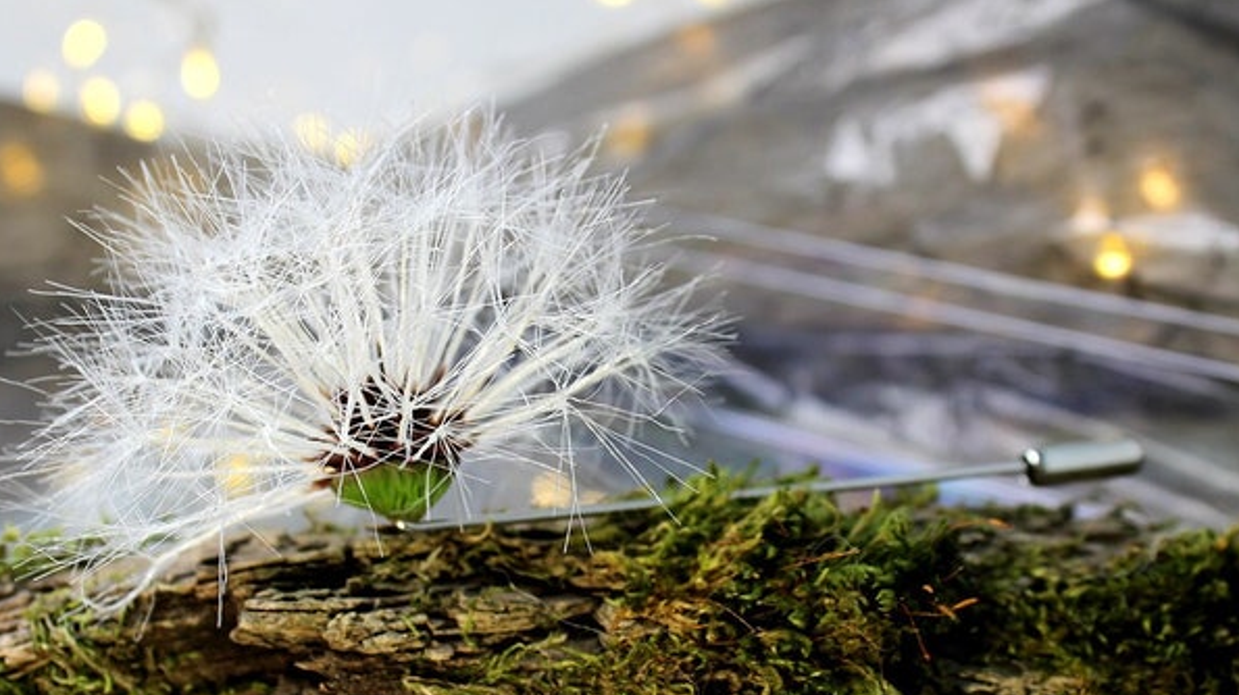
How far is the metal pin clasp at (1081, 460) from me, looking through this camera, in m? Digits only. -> 0.134
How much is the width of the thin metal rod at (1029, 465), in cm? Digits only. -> 0.1
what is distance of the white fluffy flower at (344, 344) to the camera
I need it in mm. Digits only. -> 123
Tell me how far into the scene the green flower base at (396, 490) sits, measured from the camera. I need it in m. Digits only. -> 0.122
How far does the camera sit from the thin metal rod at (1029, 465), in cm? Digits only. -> 13.3
